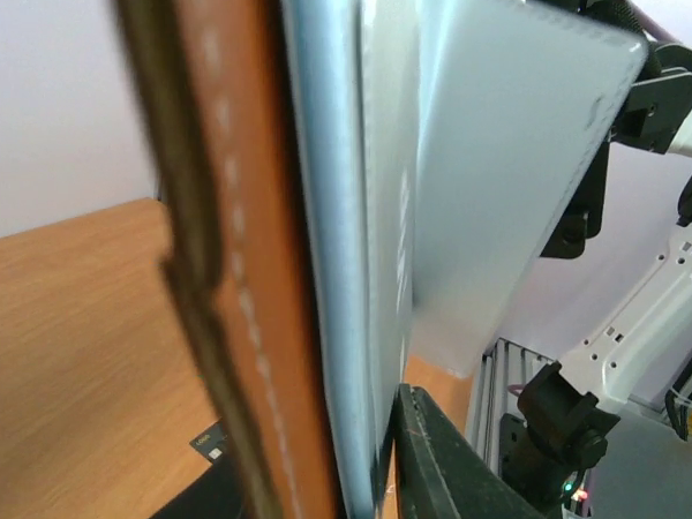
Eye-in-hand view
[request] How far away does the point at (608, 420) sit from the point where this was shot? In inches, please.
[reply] Depth: 17.5 in.
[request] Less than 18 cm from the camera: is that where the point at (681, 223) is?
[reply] no
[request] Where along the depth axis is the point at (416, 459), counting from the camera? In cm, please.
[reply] Approximately 6.7 cm.
